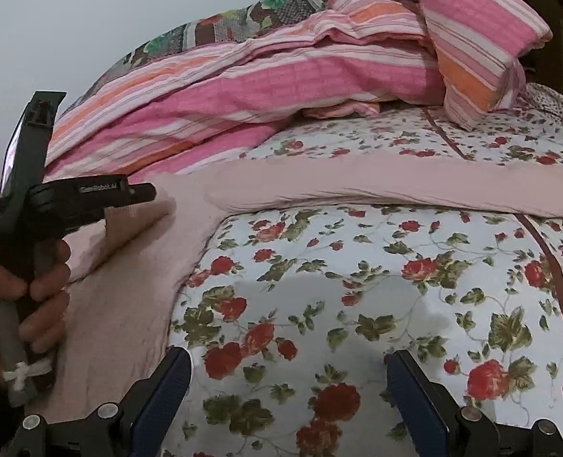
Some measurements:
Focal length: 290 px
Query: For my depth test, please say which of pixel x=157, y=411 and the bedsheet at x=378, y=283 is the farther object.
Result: the bedsheet at x=378, y=283
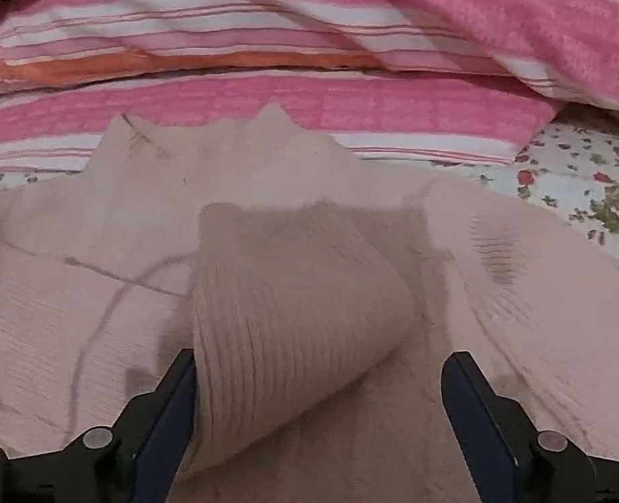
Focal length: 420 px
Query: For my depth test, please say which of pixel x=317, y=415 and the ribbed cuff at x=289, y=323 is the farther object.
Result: pixel x=317, y=415
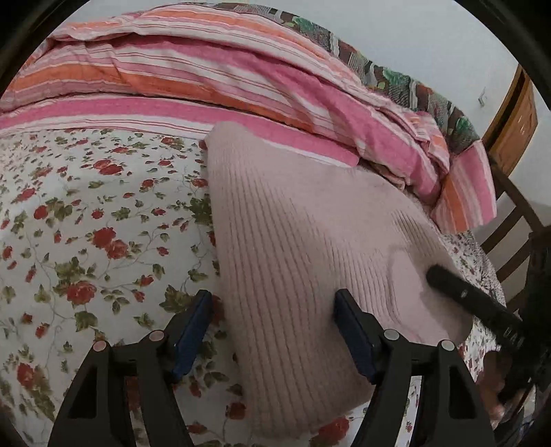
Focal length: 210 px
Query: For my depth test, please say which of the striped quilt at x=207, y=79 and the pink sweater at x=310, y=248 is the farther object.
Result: the striped quilt
